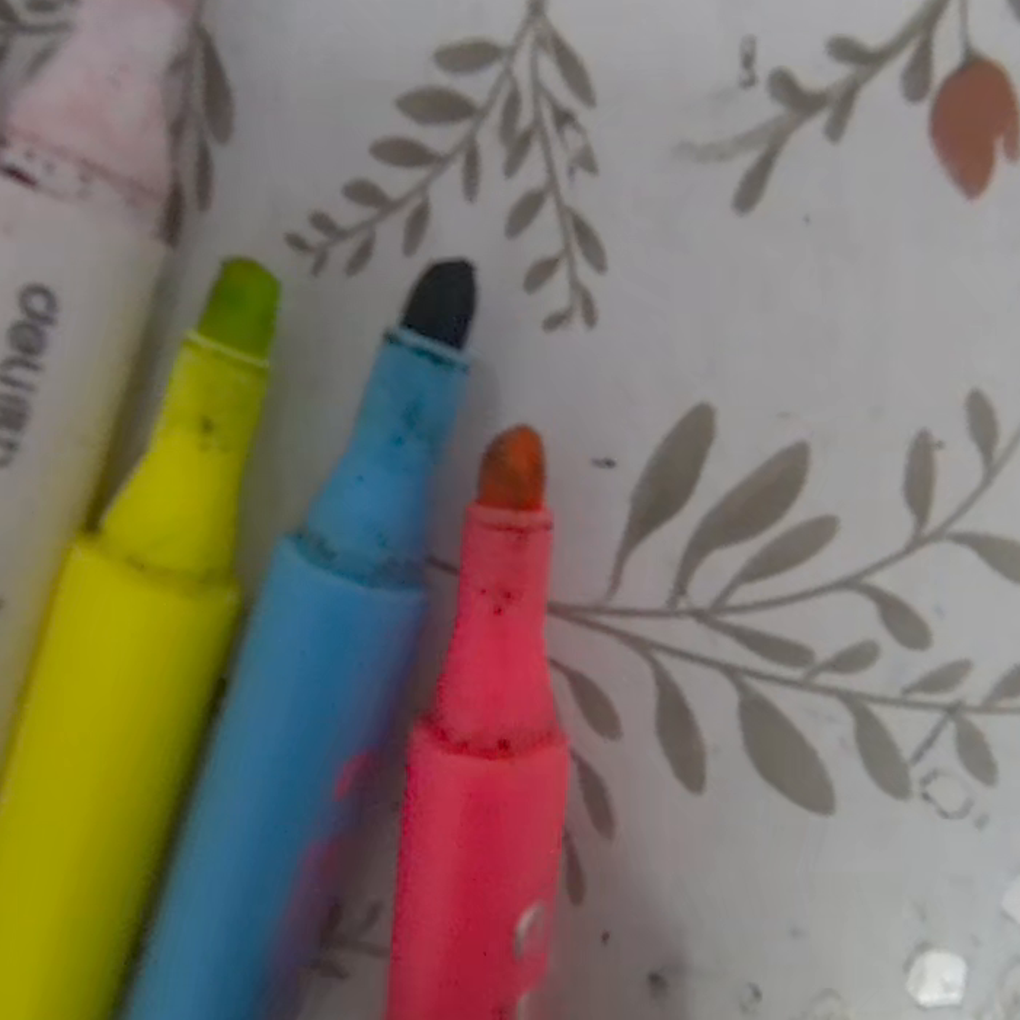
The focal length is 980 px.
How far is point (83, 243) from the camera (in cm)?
7.8
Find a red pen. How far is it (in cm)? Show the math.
Location: (482, 814)
Endpoints: (394, 935), (547, 950)
Span in the image = √((547 - 394)² + (950 - 935)²) = 154 px
Actual span ≈ 1.4 cm
Distance from the camera = focal length · actual span / span in the image = 980 · 1.4 / 154 = 8.9 cm
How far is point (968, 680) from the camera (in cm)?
9.5
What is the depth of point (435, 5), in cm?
8.6
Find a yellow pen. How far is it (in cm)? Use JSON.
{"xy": [143, 601], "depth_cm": 8.2}
